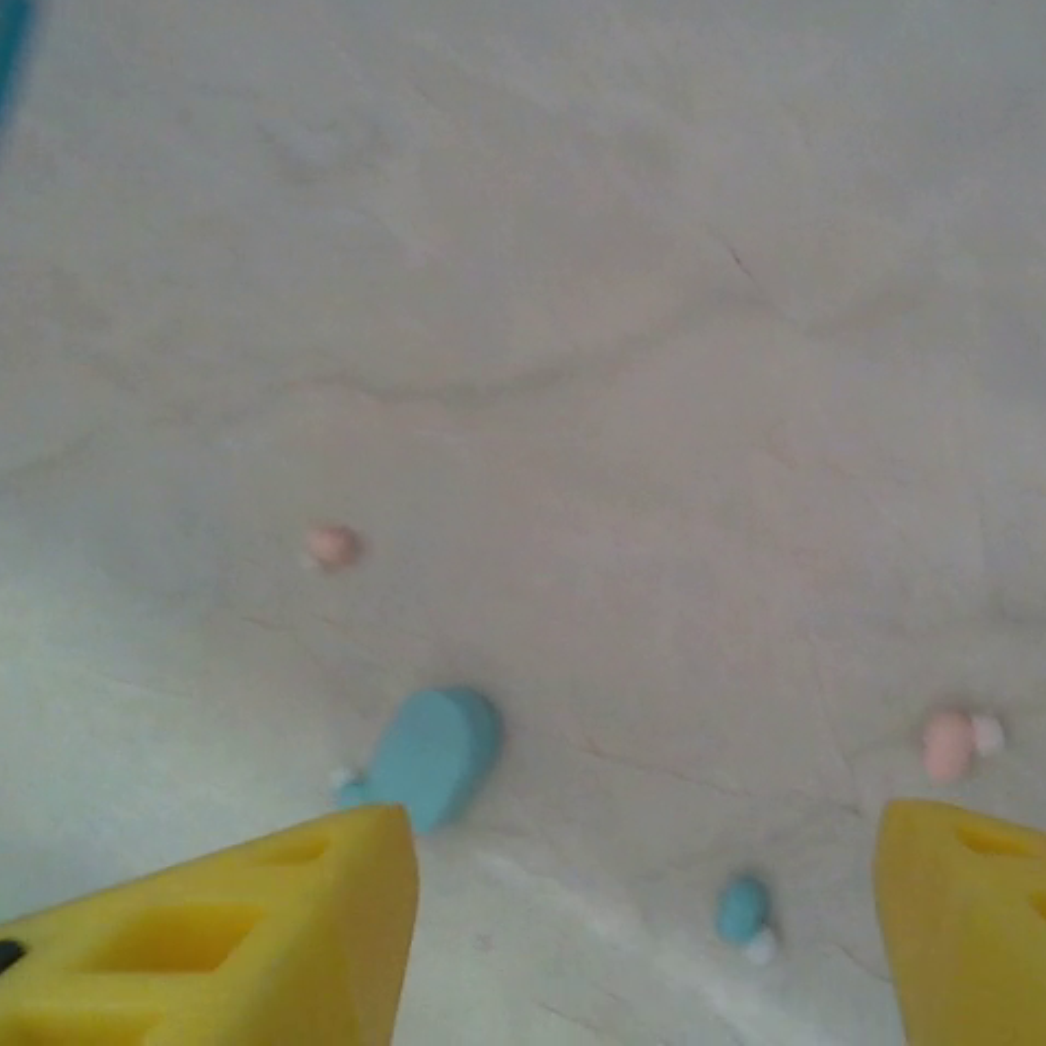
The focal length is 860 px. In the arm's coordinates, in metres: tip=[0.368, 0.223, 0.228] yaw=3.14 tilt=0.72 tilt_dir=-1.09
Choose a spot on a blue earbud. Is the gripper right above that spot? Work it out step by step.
Blue earbud: pixel (745, 911)
Going straight down, the gripper lands at: (884, 723)
Error right in the picture: about -0.048 m
Error up in the picture: about -0.062 m
Picture right, in the arm's axes = (cos(yaw), sin(yaw)) = (cos(3.14), sin(3.14)) = (-1.000, 0.002)
Picture up, in the arm's axes = (-sin(yaw), cos(yaw)) = (-0.002, -1.000)
Move = error right * picture right + error up * picture up = -0.048 * (-1.000, 0.002) + (-0.062) * (-0.002, -1.000) = (0.048, 0.062) m
Target = tip + move = (0.368, 0.223) + (0.048, 0.062) = (0.416, 0.285) m
Length of the move = sqrt(0.048^2 + 0.062^2) = 0.078 m
Lined up (within 0.02 m)? 0.078 >= 0.02, so no
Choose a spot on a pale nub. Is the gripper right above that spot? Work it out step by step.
Pale nub: pixel (346, 777)
Going straight down, the gripper lands at: (884, 723)
Error right in the picture: about -0.226 m
Error up in the picture: about -0.026 m
Picture right, in the arm's axes = (cos(yaw), sin(yaw)) = (cos(3.14), sin(3.14)) = (-1.000, 0.002)
Picture up, in the arm's axes = (-sin(yaw), cos(yaw)) = (-0.002, -1.000)
Move = error right * picture right + error up * picture up = -0.226 * (-1.000, 0.002) + (-0.026) * (-0.002, -1.000) = (0.226, 0.026) m
Target = tip + move = (0.368, 0.223) + (0.226, 0.026) = (0.594, 0.249) m
Length of the move = sqrt(0.226^2 + 0.026^2) = 0.227 m
Lined up (within 0.02 m)? 0.227 >= 0.02, so no
